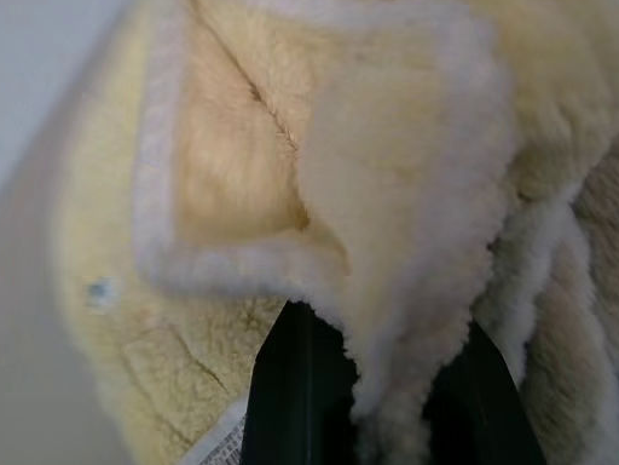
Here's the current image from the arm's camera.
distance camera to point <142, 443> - 105 millimetres
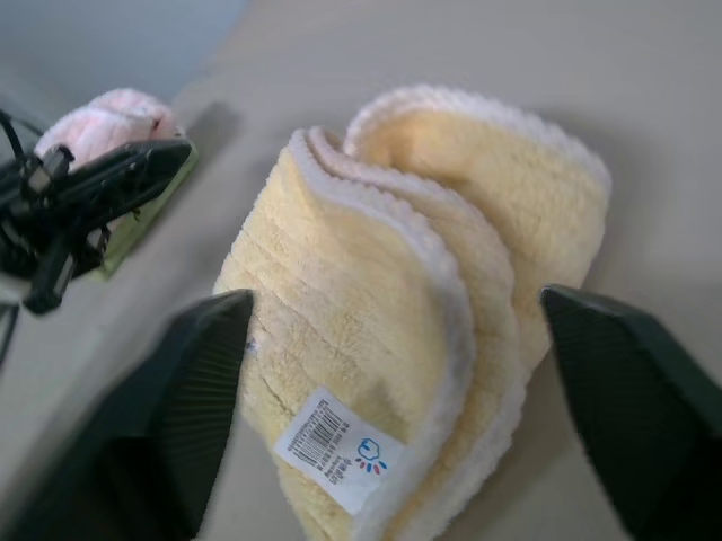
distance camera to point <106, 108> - 416 millimetres
